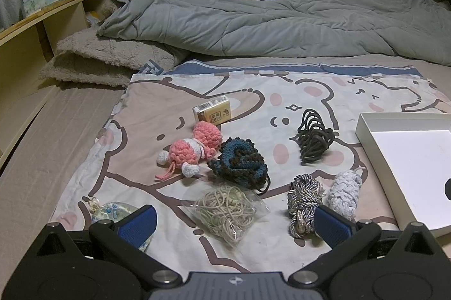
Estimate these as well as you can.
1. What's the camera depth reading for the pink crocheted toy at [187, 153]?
0.385m
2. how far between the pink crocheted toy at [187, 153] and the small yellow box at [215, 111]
0.127m
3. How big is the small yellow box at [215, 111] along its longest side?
0.075m
